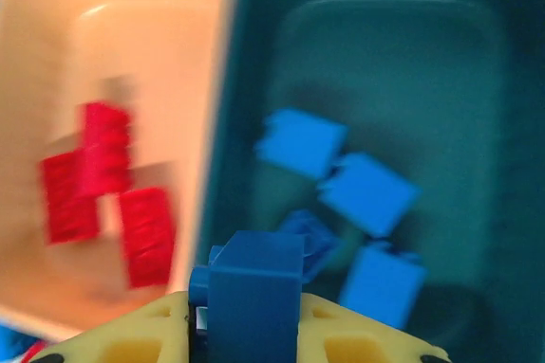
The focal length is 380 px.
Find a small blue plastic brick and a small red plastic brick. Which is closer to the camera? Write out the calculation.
Small blue plastic brick: pixel (303, 141), depth ≈ 21.4 cm
Small red plastic brick: pixel (104, 136), depth ≈ 25.2 cm
Depths: 21.4 < 25.2
Answer: small blue plastic brick
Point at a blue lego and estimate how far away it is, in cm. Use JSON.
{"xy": [381, 288], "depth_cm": 19.7}
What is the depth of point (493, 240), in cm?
20.4
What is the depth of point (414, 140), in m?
0.23
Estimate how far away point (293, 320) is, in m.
0.07
